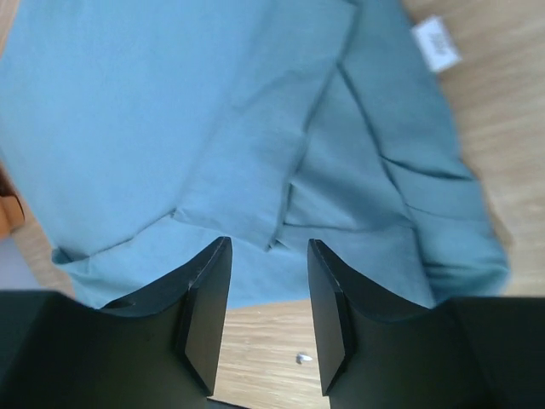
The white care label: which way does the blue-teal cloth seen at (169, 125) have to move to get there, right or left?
right
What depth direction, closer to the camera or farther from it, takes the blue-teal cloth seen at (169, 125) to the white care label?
closer
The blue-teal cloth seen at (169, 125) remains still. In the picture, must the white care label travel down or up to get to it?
down
